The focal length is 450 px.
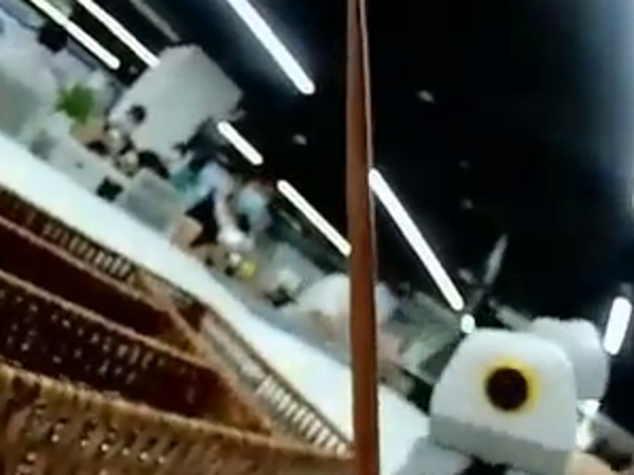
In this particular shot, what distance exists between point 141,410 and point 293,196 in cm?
460.7

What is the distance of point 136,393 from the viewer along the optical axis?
0.760ft

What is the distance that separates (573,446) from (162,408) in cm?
23.2

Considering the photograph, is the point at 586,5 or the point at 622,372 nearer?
the point at 586,5

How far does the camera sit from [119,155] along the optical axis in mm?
2705

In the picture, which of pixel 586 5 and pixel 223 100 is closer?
pixel 586 5

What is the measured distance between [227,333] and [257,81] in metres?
4.307

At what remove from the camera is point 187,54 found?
3.802 meters

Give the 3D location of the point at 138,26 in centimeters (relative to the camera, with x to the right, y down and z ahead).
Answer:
(-174.8, -219.0, 388.5)

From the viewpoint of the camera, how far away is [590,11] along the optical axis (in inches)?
68.45

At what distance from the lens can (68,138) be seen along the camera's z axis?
87.19 inches

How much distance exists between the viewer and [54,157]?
2.170m

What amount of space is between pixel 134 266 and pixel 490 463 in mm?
324

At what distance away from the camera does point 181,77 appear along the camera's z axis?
12.540 ft

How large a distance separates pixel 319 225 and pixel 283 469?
447.9cm

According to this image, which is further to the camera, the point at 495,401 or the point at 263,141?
the point at 263,141

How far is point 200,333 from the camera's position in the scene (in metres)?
0.424

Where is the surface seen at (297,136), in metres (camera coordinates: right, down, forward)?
(-0.201, -1.042, 4.543)

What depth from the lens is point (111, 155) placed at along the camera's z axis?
8.499 feet

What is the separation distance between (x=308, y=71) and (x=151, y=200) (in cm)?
184.0

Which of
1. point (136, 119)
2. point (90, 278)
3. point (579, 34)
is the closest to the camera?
point (90, 278)

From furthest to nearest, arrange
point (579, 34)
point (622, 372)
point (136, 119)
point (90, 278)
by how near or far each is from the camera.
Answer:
point (622, 372)
point (136, 119)
point (579, 34)
point (90, 278)

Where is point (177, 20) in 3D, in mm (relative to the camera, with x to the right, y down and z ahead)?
(-1355, -2190, 3890)
